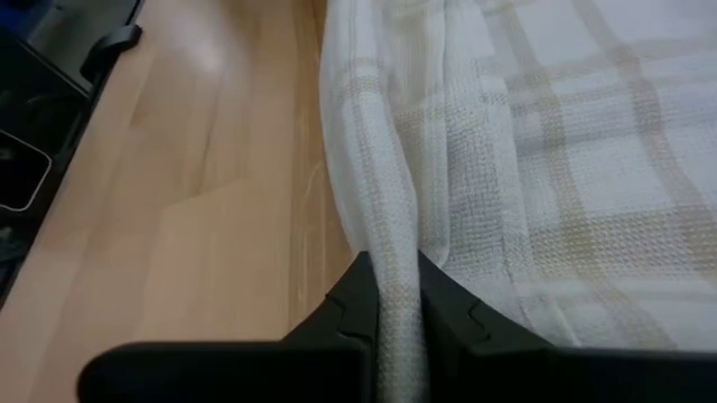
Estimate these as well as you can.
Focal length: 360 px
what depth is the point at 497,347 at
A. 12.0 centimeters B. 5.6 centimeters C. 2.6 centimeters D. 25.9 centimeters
B

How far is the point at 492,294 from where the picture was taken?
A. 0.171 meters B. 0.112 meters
B

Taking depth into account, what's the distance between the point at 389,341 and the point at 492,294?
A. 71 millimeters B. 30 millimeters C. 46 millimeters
C

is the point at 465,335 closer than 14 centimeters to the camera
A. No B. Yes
B

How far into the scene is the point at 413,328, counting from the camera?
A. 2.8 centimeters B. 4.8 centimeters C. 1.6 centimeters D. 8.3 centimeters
D

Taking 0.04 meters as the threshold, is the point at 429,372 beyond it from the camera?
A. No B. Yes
B

